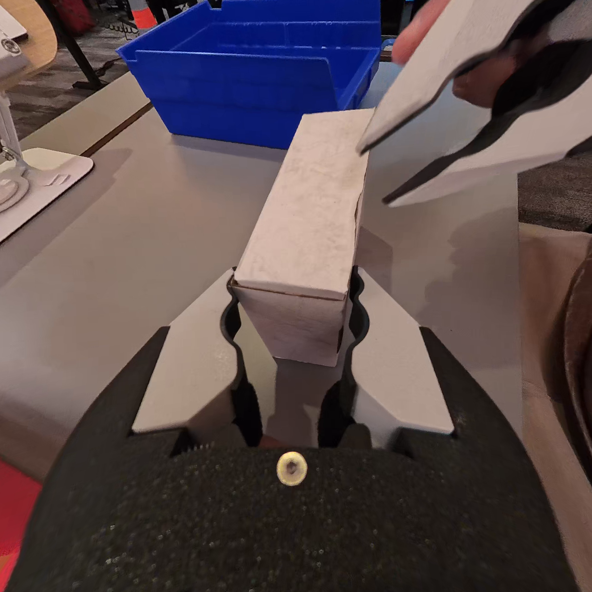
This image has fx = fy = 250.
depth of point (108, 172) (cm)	36
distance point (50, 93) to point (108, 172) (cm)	319
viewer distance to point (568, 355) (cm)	22
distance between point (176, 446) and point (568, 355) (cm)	31
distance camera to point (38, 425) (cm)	19
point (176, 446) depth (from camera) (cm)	6
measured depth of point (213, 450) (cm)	5
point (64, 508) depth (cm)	5
